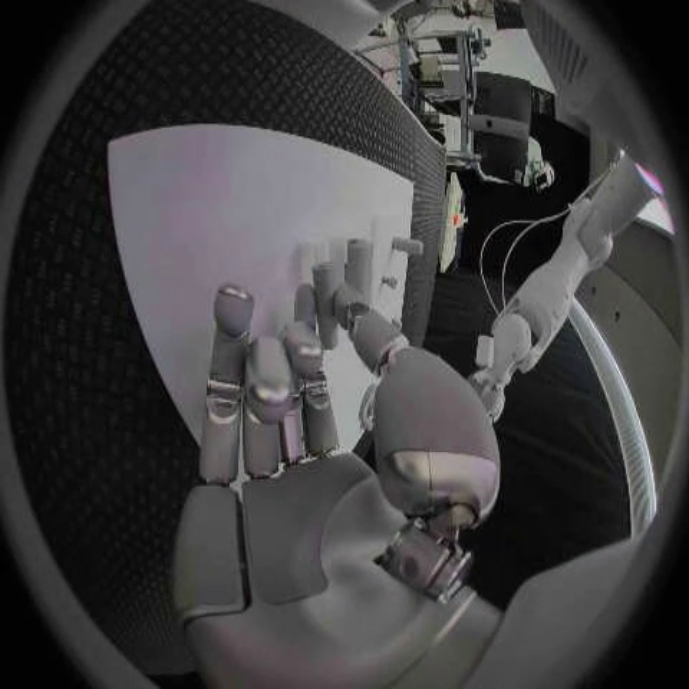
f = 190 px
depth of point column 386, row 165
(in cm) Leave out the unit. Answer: 21.6
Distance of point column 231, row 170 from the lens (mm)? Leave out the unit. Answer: 82
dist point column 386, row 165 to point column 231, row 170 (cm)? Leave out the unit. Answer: 21.7
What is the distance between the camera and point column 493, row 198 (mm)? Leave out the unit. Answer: 1496
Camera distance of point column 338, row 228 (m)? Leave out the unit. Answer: 0.168
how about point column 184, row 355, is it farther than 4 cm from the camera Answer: yes
